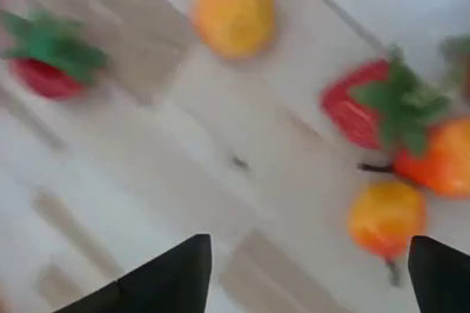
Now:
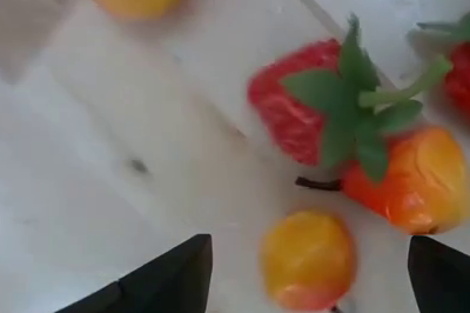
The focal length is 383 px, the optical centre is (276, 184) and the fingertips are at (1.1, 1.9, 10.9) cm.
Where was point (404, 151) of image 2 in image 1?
[439, 136]
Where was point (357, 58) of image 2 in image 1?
[400, 70]
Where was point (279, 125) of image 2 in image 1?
[346, 122]
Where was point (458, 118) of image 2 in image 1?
out of view
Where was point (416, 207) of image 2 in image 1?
[451, 177]
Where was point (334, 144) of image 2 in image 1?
[387, 133]
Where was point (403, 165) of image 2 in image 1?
[439, 147]
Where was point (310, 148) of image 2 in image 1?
[371, 137]
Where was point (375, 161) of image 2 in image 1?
[417, 145]
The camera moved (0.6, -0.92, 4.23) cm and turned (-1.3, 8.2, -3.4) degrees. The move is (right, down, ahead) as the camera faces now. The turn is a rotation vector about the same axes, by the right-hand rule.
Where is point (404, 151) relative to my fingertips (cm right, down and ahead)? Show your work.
In image 1: (439, 136)
Lens distortion: small
With the camera's turn undone = (439, 136) rotated by (1.3, -8.2, 3.4) degrees = (381, 137)
Shift in x = 381 - 404 = -23 px
Pixels from centre = 381 - 276 = 105 px
Depth = (focal length · move right - pixels from centre · move ahead) / shift = (383 · 0.6 - 105 · 4.23) / (-23) = (229.8 - 444.15) / (-23) = -214.35 / (-23) = 9.3 cm
Right of the camera = (x - centre x) · depth / focal length = (404 - 276) · 9.3 / 383 = 3.1 cm
Down from the camera = (y - centre y) · depth / focal length = (151 - 184) · 9.3 / 383 = -0.8 cm
Offset = (right, down, depth) - fingertips = (3.1, -0.8, 9.3) - (1.1, 1.9, 10.9) = (2.0, -2.7, -1.6) cm
Between the fingers? no
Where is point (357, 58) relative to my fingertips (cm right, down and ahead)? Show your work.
In image 1: (400, 70)
Lens distortion: small
With the camera's turn undone = (400, 70) rotated by (1.3, -8.2, 3.4) degrees = (349, 71)
Shift in y = 71 - 58 = 13 px
Pixels from centre = 71 - 184 = -113 px
Depth = (focal length · move down - pixels from centre · move ahead) / shift = (383 · (-0.92) - (-113) · 4.23) / 13 = (-352.36 - (-477.99)) / 13 = 125.63 / 13 = 9.7 cm
Right of the camera = (x - centre x) · depth / focal length = (357 - 276) · 9.7 / 383 = 2.1 cm
Down from the camera = (y - centre y) · depth / focal length = (58 - 184) · 9.7 / 383 = -3.2 cm
Offset = (right, down, depth) - fingertips = (2.1, -3.2, 9.7) - (1.1, 1.9, 10.9) = (1.0, -5.1, -1.2) cm
Between the fingers? no
